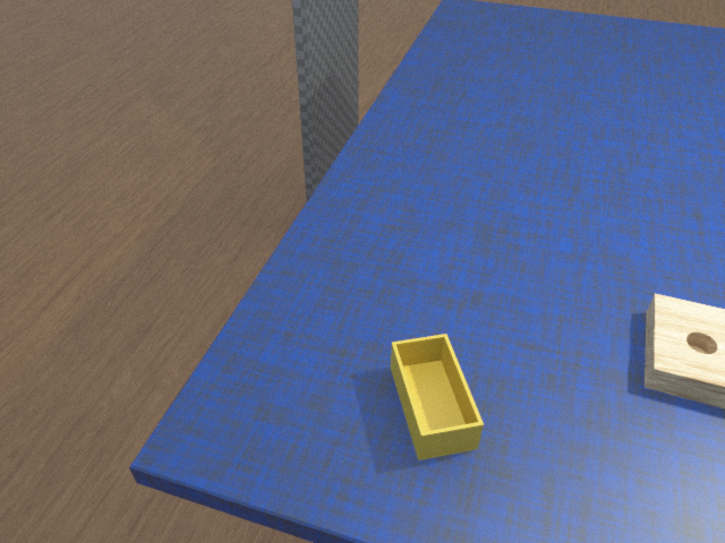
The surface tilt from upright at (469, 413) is 2 deg.
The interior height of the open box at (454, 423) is 3.4 centimetres.
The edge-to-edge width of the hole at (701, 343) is 2.8 centimetres.
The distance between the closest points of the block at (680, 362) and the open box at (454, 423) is 17.5 centimetres.
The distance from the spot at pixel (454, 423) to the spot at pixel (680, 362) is 21.7 centimetres.
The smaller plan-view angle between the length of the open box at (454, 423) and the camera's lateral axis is 78 deg.
